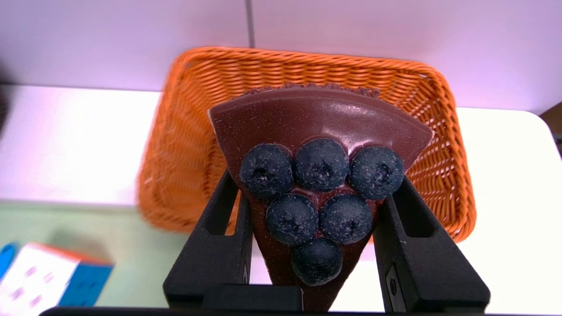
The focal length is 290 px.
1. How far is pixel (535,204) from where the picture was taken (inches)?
The camera is 13.5 in from pixel (535,204).
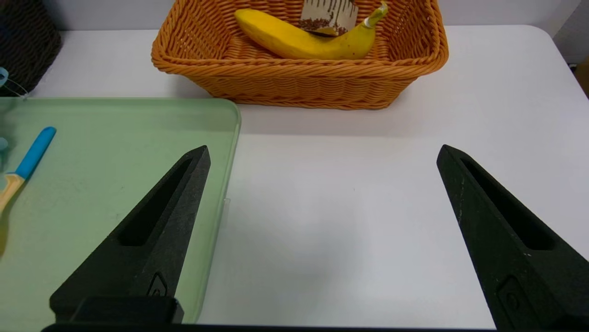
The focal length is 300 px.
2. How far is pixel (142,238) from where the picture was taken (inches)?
The camera is 3.4 in from pixel (142,238).
